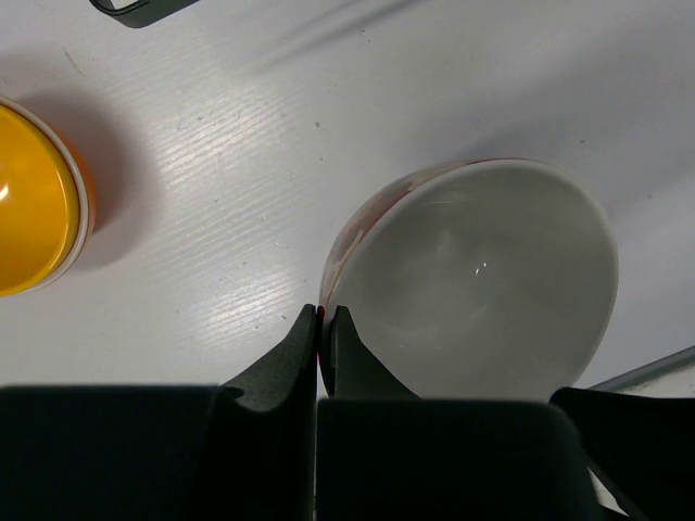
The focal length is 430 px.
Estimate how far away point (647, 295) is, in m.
0.330
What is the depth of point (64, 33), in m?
0.265
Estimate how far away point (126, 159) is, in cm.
28.7
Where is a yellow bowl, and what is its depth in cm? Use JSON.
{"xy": [39, 198], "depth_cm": 25.4}
